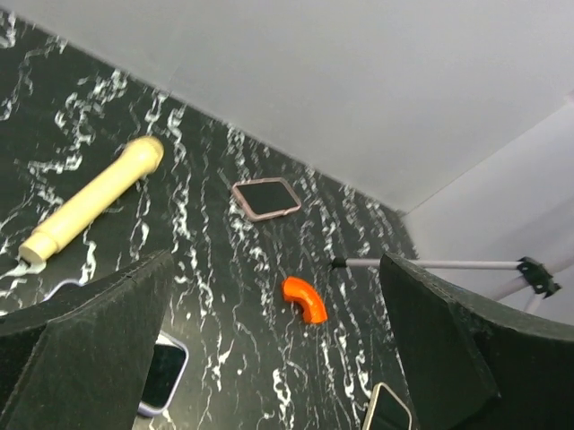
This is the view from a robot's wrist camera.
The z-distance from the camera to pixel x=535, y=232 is 0.79 m.
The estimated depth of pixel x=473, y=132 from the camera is 0.88 m.
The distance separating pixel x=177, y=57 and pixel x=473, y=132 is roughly 0.72 m.
